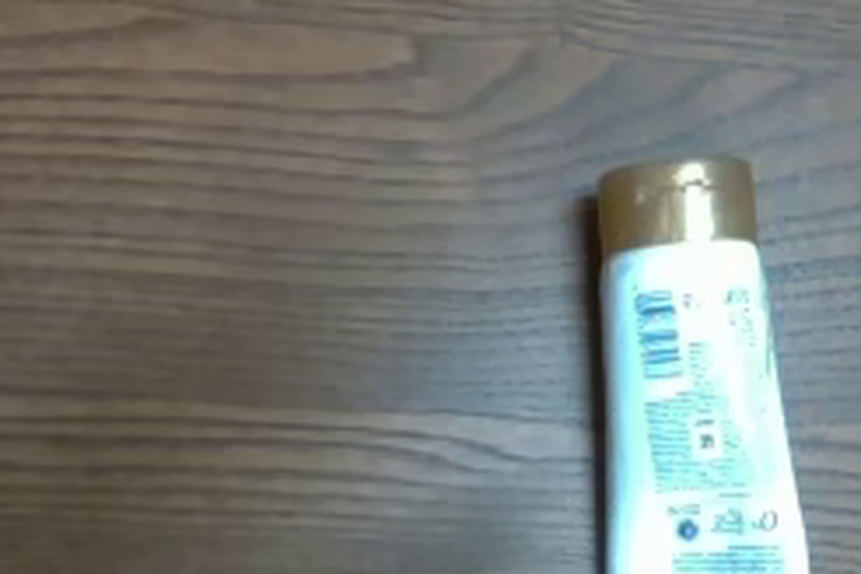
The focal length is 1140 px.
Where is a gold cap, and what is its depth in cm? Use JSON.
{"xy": [680, 201], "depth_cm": 33.1}
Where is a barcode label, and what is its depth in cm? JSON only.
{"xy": [656, 309], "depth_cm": 33.0}
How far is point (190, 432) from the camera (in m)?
0.35
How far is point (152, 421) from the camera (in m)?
0.35
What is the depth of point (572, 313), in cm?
37.0
